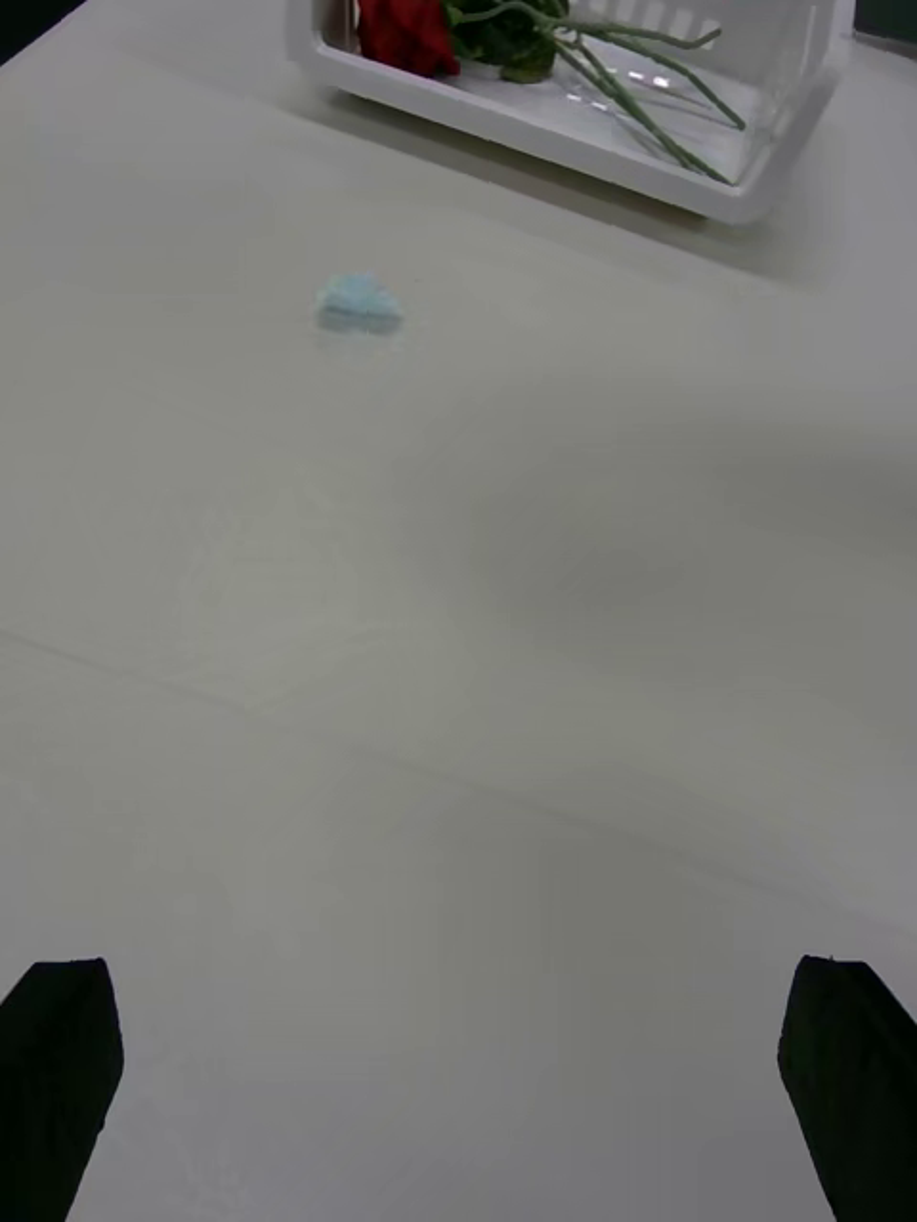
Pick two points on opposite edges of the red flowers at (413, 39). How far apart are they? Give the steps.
Physical size ≈ 6.6 cm
Edges: (360, 39), (449, 39)
Size in the image = 449 − 360 = 89 px
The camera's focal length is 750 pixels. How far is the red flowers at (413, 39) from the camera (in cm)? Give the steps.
Depth = focal length × physical size ÷ size in the image = 750 × 6.6 ÷ 89 = 55.6 cm
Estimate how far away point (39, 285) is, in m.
0.428
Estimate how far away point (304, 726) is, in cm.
32.3
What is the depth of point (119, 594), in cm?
34.1
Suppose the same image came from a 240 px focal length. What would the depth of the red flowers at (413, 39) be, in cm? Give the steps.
Depth = focal length × physical size ÷ size in the image = 240 × 6.6 ÷ 89 = 17.8 cm
